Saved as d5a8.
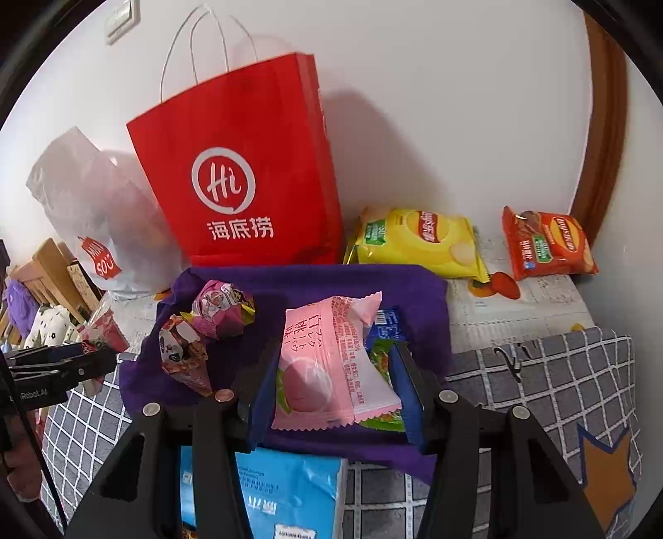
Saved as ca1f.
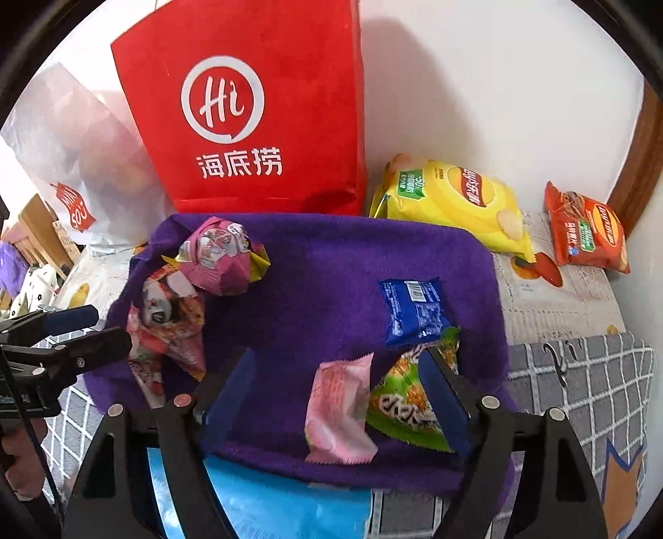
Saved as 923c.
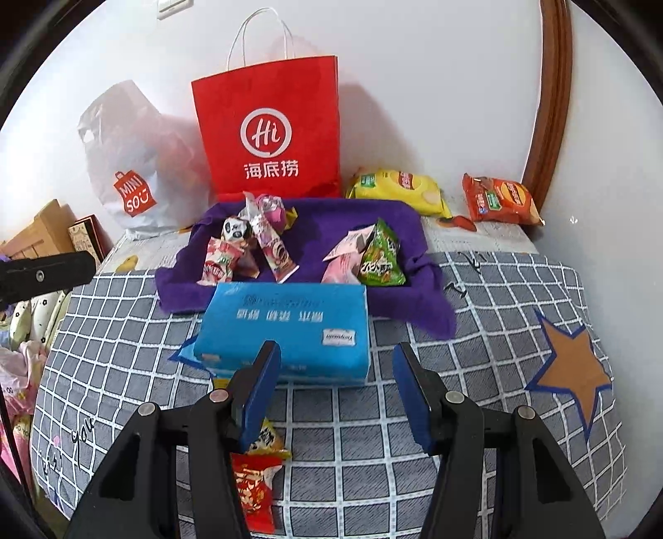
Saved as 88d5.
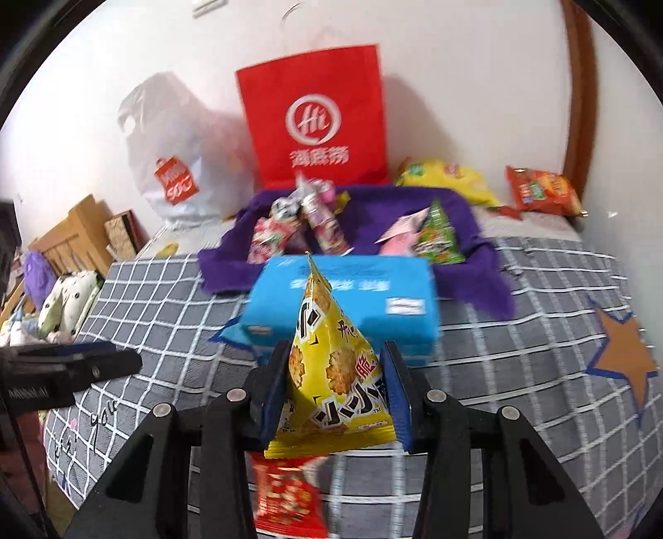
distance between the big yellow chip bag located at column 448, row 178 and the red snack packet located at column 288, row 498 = 47.3 cm
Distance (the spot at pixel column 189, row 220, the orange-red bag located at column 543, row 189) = 72.0 cm
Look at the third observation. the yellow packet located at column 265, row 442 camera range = 17.2 cm
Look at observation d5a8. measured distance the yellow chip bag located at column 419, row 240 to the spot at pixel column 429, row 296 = 8.3 cm
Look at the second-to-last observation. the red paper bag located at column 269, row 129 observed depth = 32.7 cm
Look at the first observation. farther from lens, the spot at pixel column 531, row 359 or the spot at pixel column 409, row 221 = the spot at pixel column 409, row 221
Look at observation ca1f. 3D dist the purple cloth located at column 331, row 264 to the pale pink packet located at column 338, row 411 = 13.2 cm
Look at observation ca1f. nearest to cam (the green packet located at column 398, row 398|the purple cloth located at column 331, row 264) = the green packet
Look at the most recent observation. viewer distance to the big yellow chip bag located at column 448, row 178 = 38.9 cm
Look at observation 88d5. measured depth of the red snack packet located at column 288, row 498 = 11.6 cm
